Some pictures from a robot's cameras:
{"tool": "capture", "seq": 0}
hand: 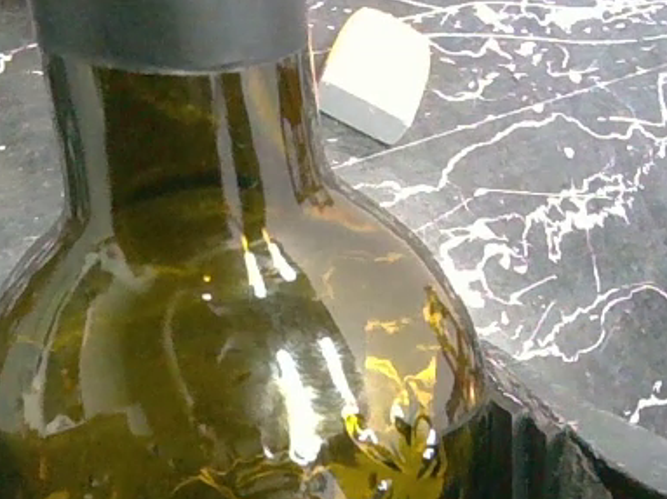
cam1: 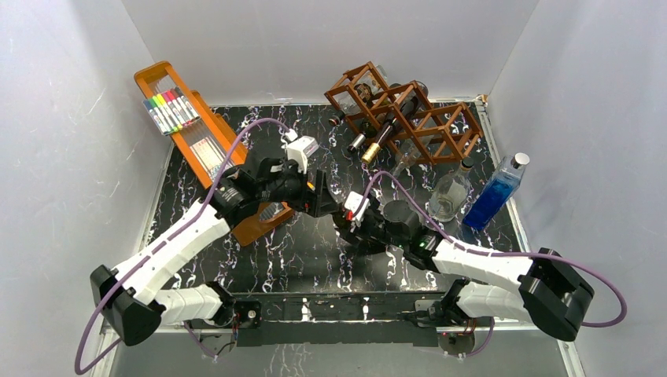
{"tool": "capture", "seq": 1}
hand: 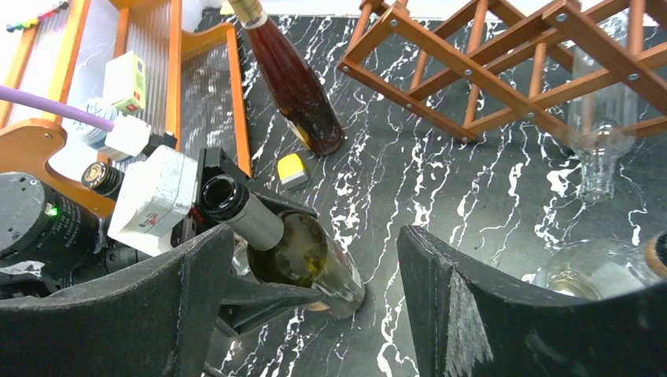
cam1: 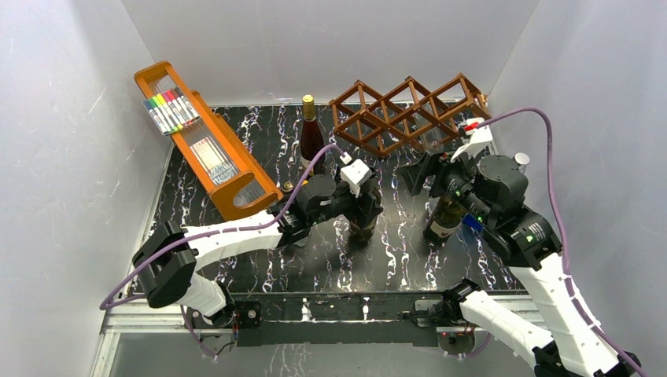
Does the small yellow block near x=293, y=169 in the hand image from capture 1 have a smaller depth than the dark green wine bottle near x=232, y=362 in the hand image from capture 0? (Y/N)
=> N
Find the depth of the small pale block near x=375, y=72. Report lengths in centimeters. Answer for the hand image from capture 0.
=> around 32.1 centimetres
